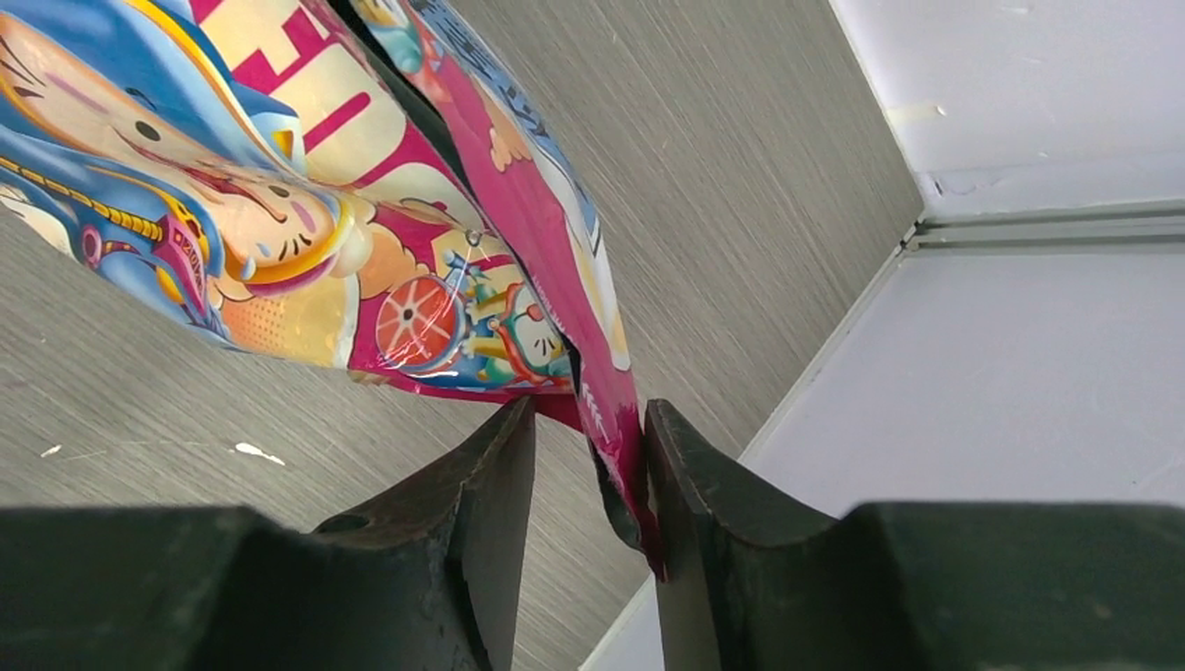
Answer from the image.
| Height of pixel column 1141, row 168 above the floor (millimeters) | 165 |
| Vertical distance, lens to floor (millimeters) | 379 |
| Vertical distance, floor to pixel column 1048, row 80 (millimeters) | 123 |
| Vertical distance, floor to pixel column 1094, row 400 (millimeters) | 187 |
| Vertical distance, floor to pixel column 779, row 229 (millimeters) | 0 |
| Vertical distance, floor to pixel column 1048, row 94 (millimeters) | 121 |
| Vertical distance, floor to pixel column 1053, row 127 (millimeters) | 117 |
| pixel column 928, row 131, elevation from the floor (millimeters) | 19 |
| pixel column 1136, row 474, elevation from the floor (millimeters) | 227 |
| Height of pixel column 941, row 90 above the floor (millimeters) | 45 |
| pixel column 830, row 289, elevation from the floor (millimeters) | 0 |
